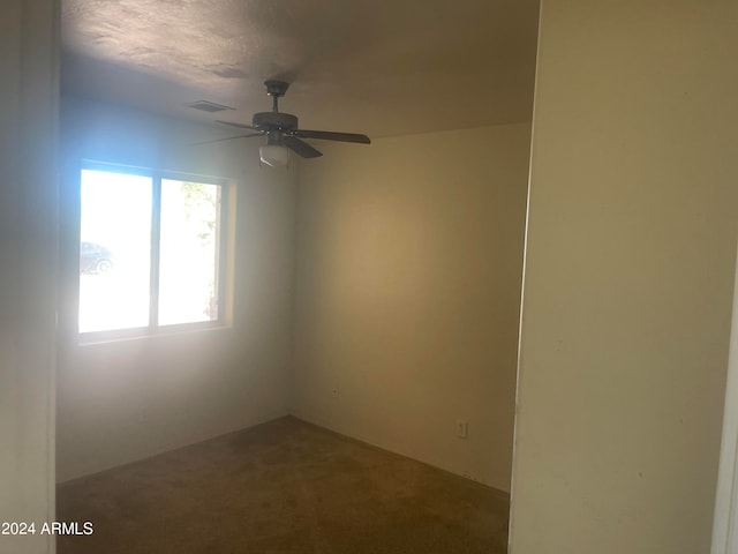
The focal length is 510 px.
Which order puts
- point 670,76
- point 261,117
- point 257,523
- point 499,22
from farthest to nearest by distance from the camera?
point 257,523, point 261,117, point 499,22, point 670,76

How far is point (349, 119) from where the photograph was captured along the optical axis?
3.63 metres

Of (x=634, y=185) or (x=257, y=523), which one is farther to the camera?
(x=257, y=523)

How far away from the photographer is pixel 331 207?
468 centimetres

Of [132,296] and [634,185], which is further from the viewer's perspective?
[132,296]

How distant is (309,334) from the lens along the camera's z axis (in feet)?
16.0

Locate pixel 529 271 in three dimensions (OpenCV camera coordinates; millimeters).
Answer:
(296, -10, 944)

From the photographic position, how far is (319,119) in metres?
3.66

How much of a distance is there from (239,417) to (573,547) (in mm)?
4068

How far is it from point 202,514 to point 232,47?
105 inches

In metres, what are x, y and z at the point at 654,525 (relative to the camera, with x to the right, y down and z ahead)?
(0.47, 0.41, 0.84)

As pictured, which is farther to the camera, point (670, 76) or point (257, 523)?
point (257, 523)

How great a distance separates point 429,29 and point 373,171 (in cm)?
233

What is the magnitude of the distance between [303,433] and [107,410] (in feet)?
5.42

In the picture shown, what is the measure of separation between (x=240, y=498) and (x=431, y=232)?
7.65 ft

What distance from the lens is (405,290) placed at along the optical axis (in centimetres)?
417

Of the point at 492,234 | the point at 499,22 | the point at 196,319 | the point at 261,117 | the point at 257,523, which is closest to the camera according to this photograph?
the point at 499,22

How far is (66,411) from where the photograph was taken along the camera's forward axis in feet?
11.3

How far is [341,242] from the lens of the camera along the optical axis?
461 cm

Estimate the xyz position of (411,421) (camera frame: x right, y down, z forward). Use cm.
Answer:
(34, 117, 416)

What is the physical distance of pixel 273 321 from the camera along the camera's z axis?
4836 millimetres

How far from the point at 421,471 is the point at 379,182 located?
2331 millimetres

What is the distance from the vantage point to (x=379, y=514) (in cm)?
329
